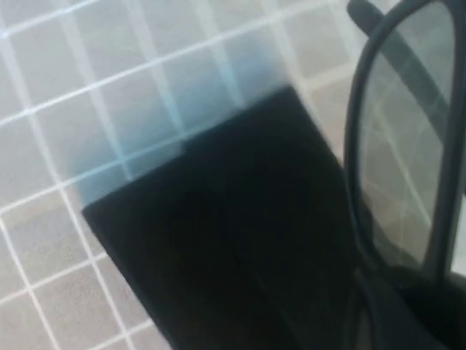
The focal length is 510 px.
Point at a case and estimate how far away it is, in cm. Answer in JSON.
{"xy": [222, 275], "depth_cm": 30.2}
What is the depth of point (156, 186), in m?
0.308
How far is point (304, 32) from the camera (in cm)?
32.7
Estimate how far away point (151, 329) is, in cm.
30.9
